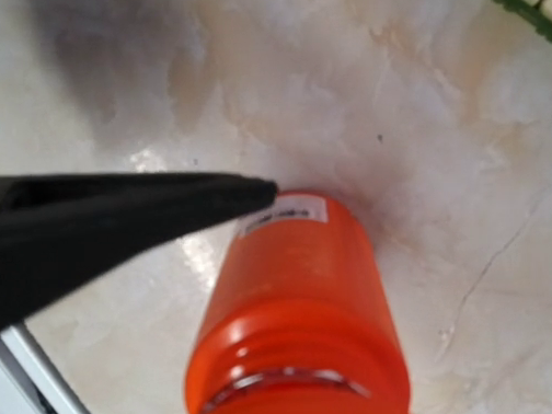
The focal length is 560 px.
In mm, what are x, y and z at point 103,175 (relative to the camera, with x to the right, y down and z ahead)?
(-41, -7, 131)

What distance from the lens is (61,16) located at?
182mm

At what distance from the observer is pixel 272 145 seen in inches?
7.58

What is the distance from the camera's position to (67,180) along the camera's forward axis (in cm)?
13.0

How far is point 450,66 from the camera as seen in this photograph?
0.594ft

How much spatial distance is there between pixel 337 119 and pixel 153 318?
4.10 inches

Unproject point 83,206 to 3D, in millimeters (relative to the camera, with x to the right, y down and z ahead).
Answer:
(-36, 0, 101)

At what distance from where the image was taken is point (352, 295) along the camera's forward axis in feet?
0.414

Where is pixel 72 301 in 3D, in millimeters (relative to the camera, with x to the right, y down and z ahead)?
(-81, 38, 215)

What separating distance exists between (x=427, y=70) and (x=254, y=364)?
0.398ft

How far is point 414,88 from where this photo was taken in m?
0.184

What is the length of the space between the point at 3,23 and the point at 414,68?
0.145 m

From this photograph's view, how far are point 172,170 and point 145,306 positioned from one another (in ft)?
0.184

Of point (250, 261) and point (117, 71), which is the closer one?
point (250, 261)

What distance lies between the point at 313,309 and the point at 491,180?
10.8cm

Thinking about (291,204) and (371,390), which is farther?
(291,204)

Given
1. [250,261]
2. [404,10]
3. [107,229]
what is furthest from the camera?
[404,10]

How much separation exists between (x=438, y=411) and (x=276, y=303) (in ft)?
0.468

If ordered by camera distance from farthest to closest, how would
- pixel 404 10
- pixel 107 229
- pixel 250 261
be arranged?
pixel 404 10 > pixel 250 261 > pixel 107 229

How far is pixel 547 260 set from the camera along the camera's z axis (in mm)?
201

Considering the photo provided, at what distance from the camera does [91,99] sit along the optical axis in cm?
19.0

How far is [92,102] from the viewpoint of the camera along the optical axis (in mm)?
191
